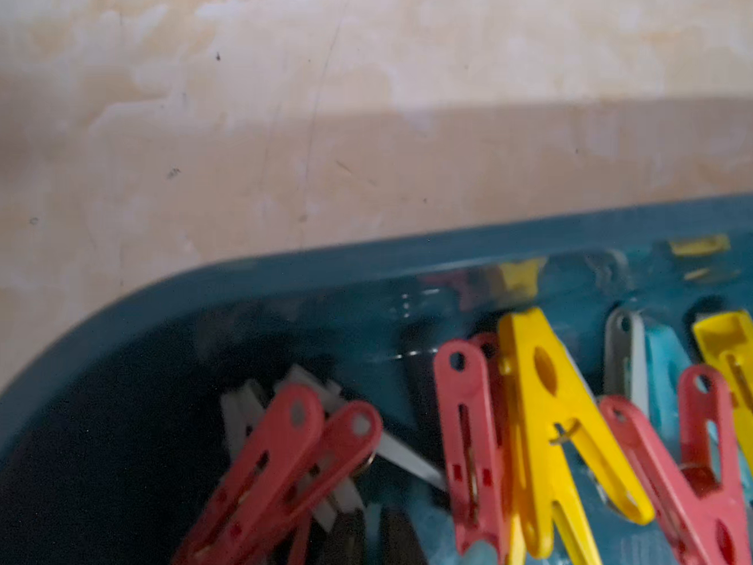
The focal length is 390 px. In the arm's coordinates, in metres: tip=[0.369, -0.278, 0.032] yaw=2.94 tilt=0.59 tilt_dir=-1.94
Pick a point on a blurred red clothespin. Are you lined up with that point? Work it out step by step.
Blurred red clothespin: pixel (277, 495)
Spot straight below the gripper: (368, 530)
Error right in the image ≈ -0.022 m
Error up in the image ≈ 0.011 m
Image right, in the arm's axes = (cos(yaw), sin(yaw)) = (cos(2.94), sin(2.94)) = (-0.980, 0.200)
Image up, in the arm's axes = (-sin(yaw), cos(yaw)) = (-0.200, -0.980)
Move = error right * image right + error up * image up = -0.022 * (-0.980, 0.200) + 0.011 * (-0.200, -0.980) = (0.019, -0.015) m
New position = tip + move = (0.369, -0.278) + (0.019, -0.015) = (0.388, -0.293) m
Distance to move = sqrt(0.019^2 + (-0.015)^2) = 0.024 m
Lined up (within 0.02 m)? 0.024 >= 0.02, so no
